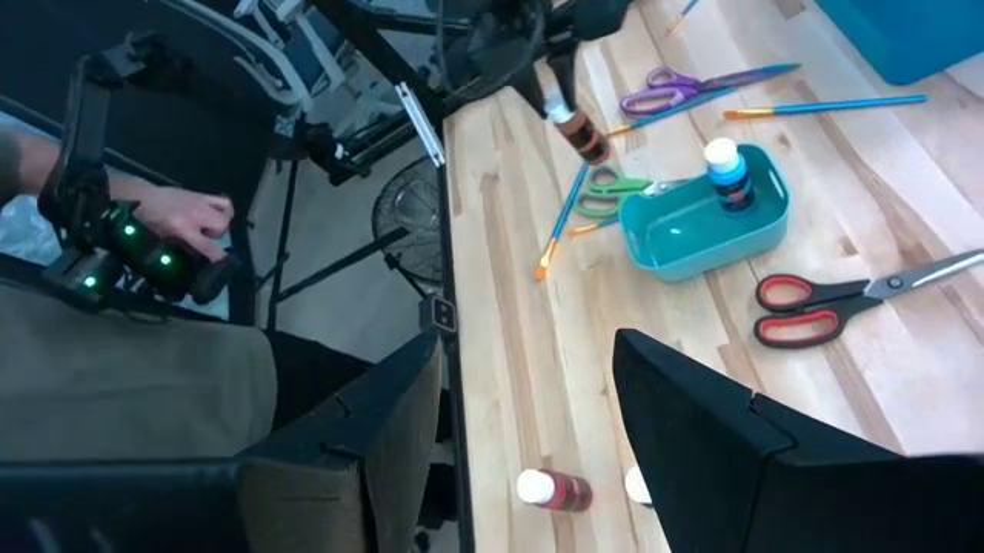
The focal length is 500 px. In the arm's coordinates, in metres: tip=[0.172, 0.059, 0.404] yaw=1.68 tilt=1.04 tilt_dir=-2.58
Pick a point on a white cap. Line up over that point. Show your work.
White cap: at (534, 483)
Going straight down, the gripper lands at: (807, 505)
Error right in the image ~ -0.192 m
Error up in the image ~ 0.020 m
Image right, in the arm's axes = (cos(yaw), sin(yaw)) = (cos(1.68), sin(1.68)) = (-0.109, 0.994)
Image up, in the arm's axes = (-sin(yaw), cos(yaw)) = (-0.994, -0.109)
Move = error right * image right + error up * image up = -0.192 * (-0.109, 0.994) + 0.020 * (-0.994, -0.109) = (0.001, -0.193) m
Goal = tip + move = (0.172, 0.059) + (0.001, -0.193) = (0.173, -0.134) m
Length of the move = sqrt(0.001**2 + (-0.193)**2) = 0.193 m
Already lined up (within 0.02 m)? 0.193 >= 0.02, so no
